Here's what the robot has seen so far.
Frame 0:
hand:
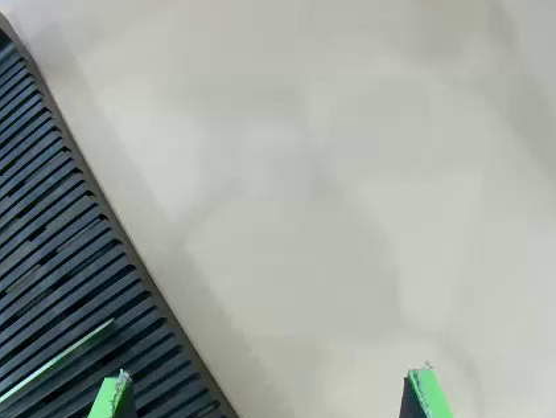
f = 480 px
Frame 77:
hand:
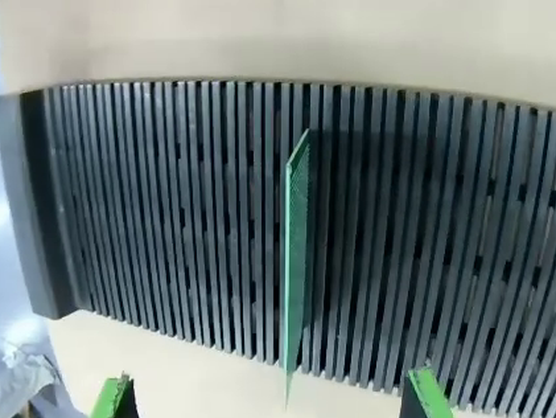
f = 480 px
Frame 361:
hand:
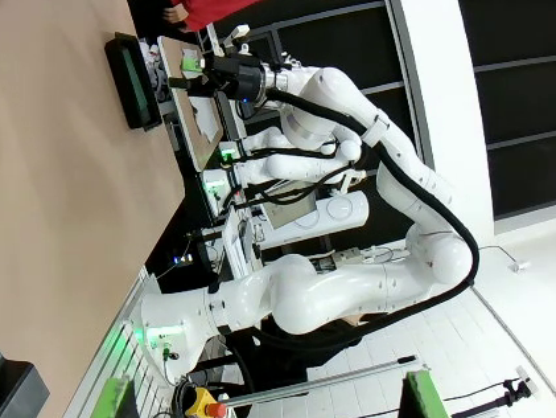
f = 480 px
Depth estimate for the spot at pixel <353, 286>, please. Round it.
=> around 94 centimeters
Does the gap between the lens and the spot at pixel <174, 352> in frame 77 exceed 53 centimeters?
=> no
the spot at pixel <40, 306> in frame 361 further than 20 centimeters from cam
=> yes
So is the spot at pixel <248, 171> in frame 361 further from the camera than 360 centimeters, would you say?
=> no
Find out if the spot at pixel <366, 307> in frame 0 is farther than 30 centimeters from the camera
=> no
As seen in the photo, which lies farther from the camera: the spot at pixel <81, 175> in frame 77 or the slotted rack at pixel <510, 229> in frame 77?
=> the spot at pixel <81, 175> in frame 77
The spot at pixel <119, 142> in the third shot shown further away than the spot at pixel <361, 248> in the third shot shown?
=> no
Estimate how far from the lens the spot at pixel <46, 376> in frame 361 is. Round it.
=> around 38 centimeters
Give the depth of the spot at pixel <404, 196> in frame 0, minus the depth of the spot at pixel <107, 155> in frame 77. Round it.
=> -5 centimeters
